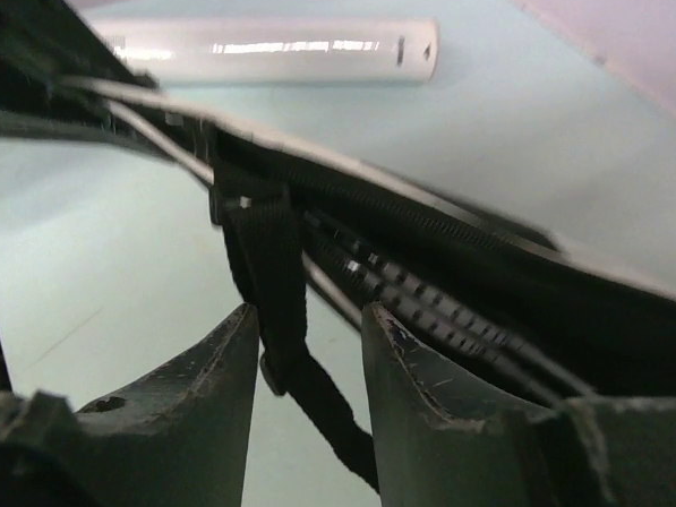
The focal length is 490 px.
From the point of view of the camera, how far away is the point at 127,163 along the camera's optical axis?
1.474 ft

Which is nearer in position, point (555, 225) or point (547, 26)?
point (555, 225)

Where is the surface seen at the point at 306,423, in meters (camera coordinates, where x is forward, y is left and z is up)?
(0.335, 0.022, -0.118)

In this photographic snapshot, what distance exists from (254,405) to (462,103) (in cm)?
39.6

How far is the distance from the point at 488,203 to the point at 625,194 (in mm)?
147

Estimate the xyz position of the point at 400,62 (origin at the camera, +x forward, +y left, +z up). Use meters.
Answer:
(0.512, -0.064, 0.199)

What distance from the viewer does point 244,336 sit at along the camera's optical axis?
0.12m

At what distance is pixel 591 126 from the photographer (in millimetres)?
550

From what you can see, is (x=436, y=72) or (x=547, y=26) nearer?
(x=436, y=72)

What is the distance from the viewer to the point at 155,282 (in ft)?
1.26

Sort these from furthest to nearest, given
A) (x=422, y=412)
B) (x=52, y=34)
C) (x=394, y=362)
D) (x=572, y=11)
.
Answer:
1. (x=572, y=11)
2. (x=52, y=34)
3. (x=394, y=362)
4. (x=422, y=412)

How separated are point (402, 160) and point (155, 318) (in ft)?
0.91

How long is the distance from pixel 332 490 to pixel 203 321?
152mm

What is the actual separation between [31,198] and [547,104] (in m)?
0.54

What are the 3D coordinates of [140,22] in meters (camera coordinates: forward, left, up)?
(0.475, 0.198, 0.232)

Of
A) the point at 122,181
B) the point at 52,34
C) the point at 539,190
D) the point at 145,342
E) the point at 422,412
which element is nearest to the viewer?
the point at 422,412

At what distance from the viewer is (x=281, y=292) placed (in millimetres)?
140

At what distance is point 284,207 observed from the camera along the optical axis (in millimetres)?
139

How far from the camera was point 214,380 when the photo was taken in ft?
0.28

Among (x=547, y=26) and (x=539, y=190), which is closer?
(x=539, y=190)

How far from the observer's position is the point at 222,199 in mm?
141

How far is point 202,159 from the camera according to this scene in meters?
0.16
